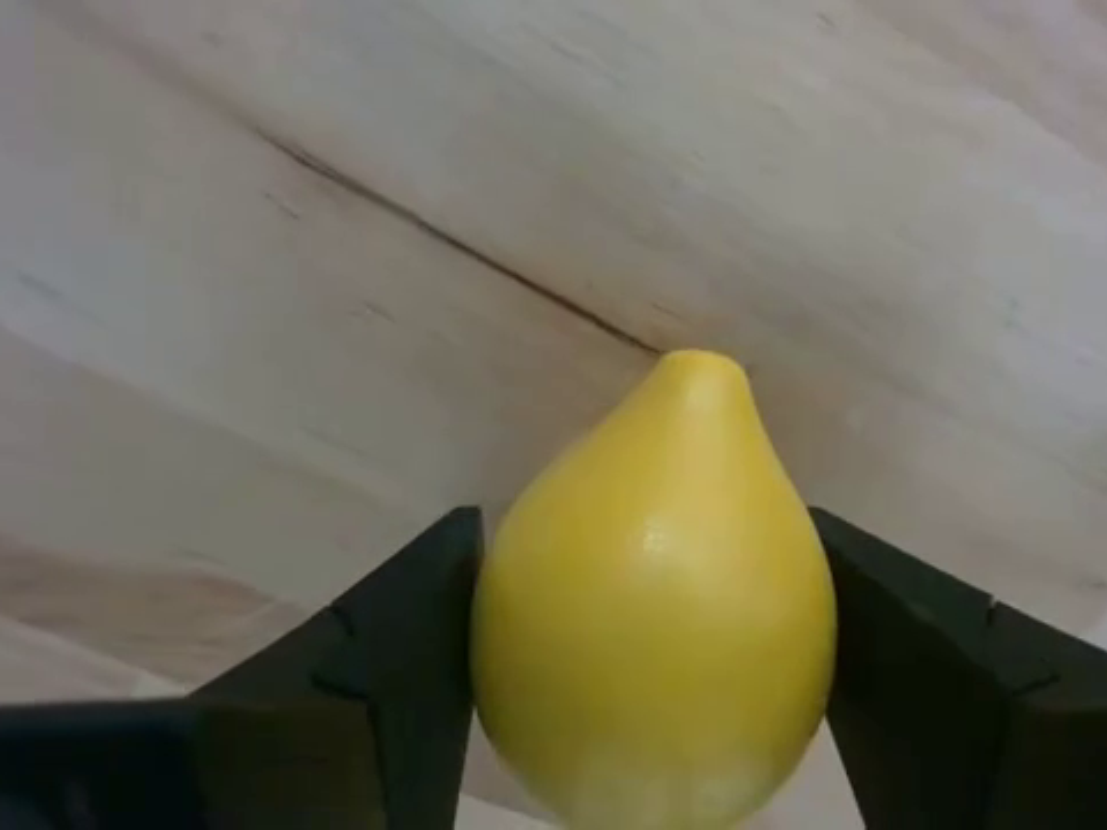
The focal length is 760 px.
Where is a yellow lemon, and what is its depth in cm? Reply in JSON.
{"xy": [651, 630], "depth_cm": 7.9}
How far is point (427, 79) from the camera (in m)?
0.097
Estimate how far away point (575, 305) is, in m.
0.107
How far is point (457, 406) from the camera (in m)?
0.111
